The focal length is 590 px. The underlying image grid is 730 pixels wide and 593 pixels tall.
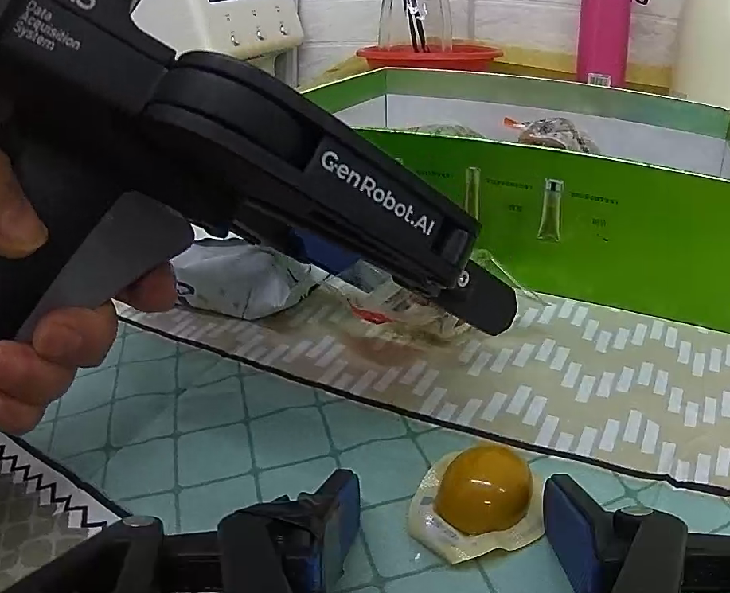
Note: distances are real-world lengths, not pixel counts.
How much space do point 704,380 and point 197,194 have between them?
187 mm

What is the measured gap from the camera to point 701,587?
0.074 m

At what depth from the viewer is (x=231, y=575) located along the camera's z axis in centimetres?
7.6

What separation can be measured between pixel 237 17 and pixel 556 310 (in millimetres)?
704

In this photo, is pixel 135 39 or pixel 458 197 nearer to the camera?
pixel 135 39

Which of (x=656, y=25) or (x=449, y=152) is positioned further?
(x=656, y=25)

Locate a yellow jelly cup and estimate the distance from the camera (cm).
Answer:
(480, 489), 14.3 cm

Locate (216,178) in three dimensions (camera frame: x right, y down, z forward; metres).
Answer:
(-0.035, -0.027, 0.133)

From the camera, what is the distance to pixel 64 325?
0.136 meters

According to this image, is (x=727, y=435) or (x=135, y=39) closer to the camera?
(x=135, y=39)

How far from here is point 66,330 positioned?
0.136m

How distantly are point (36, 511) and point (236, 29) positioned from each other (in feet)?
2.447

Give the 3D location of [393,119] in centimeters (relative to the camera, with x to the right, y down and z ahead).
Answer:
(2.1, -14.6, 47.7)

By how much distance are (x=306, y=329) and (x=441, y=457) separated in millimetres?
92

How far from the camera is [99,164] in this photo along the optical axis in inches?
5.18

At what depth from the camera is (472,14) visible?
761 mm

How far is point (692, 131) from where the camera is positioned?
36.6 centimetres

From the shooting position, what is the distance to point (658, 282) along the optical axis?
231 millimetres
